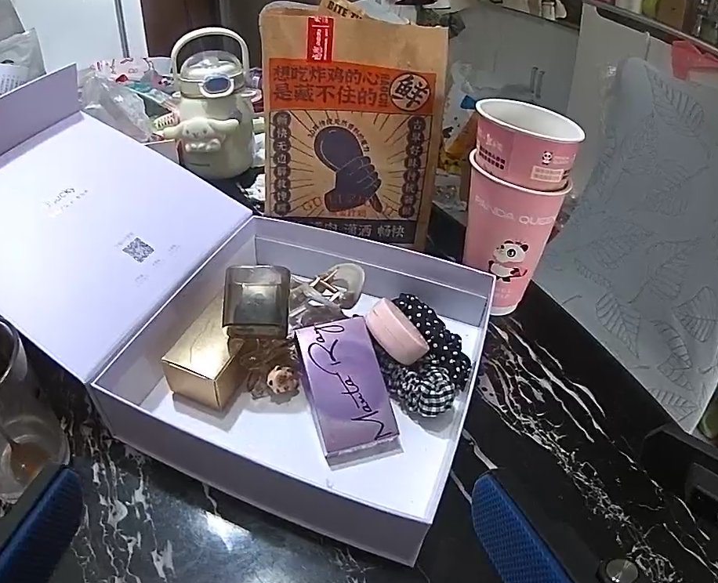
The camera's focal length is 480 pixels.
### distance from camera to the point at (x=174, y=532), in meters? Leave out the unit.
0.250

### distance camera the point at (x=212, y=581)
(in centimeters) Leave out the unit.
22.9

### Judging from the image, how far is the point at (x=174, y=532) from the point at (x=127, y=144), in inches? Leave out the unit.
13.6

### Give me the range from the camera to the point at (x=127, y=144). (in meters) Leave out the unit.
0.405

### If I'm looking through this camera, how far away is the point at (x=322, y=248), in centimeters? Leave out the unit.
42.0

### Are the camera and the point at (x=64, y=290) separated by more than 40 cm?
nope

